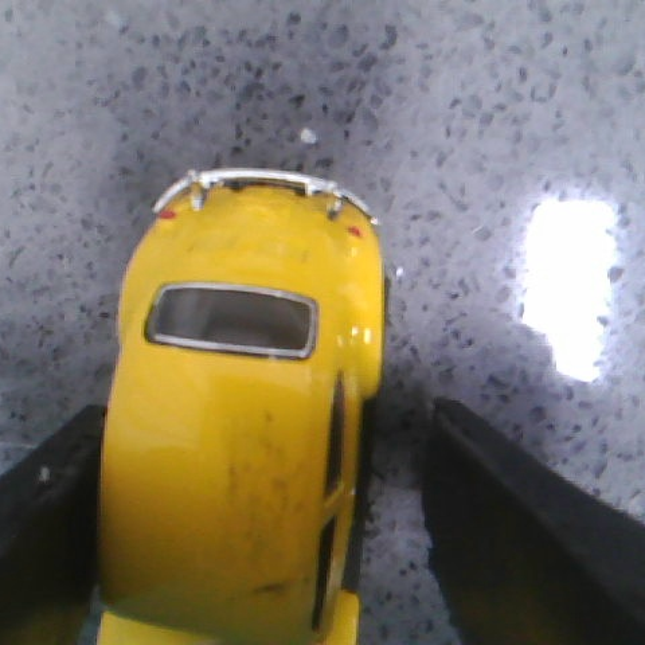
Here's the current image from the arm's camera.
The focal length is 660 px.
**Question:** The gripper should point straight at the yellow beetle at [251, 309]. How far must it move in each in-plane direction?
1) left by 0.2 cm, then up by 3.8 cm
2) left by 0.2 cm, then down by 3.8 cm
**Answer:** 1) left by 0.2 cm, then up by 3.8 cm

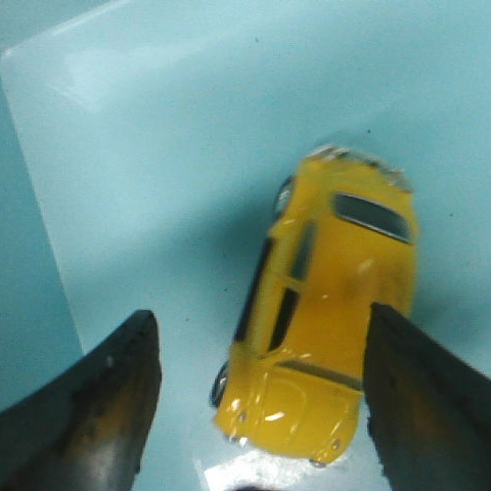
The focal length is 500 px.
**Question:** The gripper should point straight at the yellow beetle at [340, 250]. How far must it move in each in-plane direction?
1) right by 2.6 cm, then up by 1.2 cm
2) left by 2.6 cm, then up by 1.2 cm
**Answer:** 1) right by 2.6 cm, then up by 1.2 cm

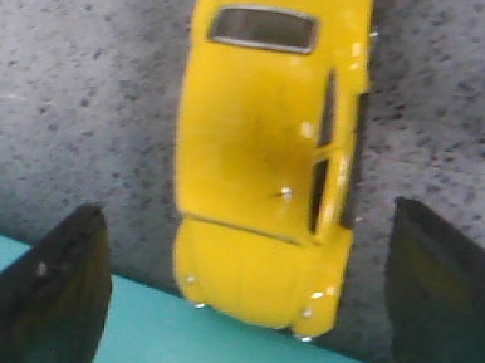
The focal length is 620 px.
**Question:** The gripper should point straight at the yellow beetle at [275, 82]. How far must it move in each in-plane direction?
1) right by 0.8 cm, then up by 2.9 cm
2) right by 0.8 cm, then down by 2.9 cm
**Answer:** 1) right by 0.8 cm, then up by 2.9 cm

